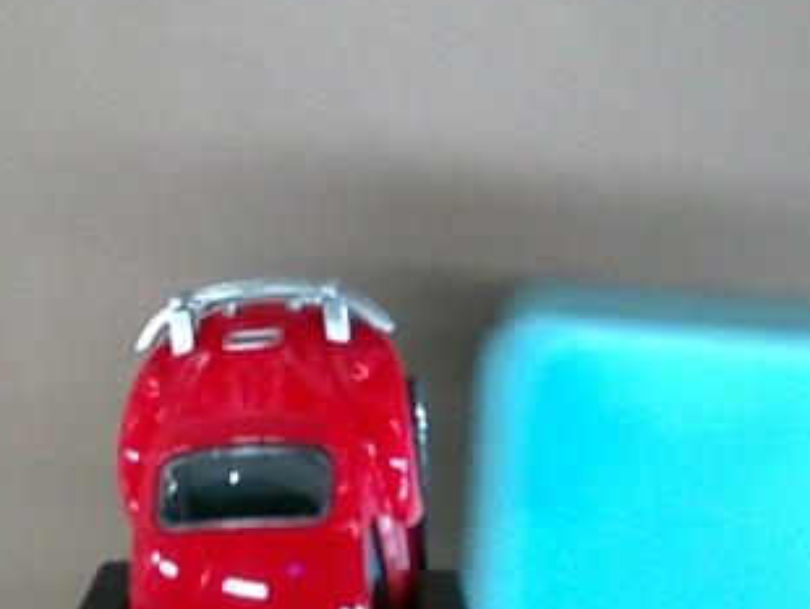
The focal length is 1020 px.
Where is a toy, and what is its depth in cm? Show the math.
Location: (275, 445)
Edge pixels: (131, 581), (411, 581)
Span in the image = 411 - 131 = 280 px
Real span ≈ 3.9 cm
Distance = focal length * real span / span in the image = 1020 * 3.9 / 280 = 14.2 cm
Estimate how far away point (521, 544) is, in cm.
32.2
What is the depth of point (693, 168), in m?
0.301
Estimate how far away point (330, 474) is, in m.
0.134
